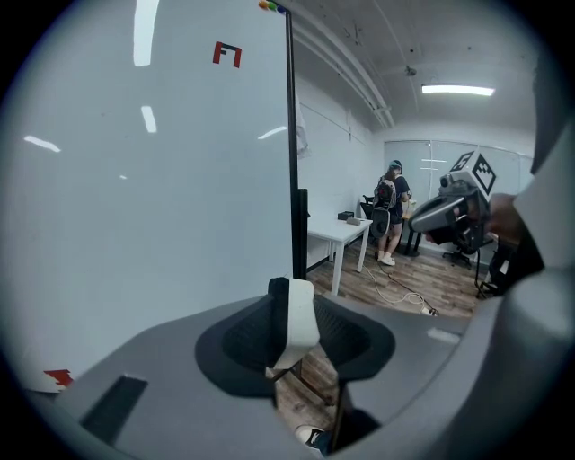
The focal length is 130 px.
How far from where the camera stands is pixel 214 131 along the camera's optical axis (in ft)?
0.495

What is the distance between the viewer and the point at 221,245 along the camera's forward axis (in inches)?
7.74

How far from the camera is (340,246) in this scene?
3.764ft

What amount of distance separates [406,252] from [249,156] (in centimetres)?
316.8

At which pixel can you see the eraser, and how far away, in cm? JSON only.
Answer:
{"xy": [296, 319], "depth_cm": 8.7}

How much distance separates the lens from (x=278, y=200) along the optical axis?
0.833 ft

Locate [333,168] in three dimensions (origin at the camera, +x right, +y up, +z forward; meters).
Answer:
(0.659, 0.899, 1.846)

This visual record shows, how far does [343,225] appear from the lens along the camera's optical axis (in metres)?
1.468

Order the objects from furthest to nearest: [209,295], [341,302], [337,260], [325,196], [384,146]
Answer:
[384,146] > [325,196] > [337,260] > [209,295] > [341,302]

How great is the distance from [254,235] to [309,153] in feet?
0.861

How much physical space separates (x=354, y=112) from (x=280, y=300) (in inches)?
129.52

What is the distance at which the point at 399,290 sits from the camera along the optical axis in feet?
4.471

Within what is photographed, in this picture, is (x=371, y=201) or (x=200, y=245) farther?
(x=371, y=201)

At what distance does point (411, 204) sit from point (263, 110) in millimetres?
3167

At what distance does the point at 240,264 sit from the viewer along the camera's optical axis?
0.225 meters

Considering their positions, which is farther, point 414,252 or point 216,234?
point 414,252

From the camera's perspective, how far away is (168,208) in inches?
5.40

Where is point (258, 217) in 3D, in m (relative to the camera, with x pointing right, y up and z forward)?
(-0.053, 0.020, 0.232)
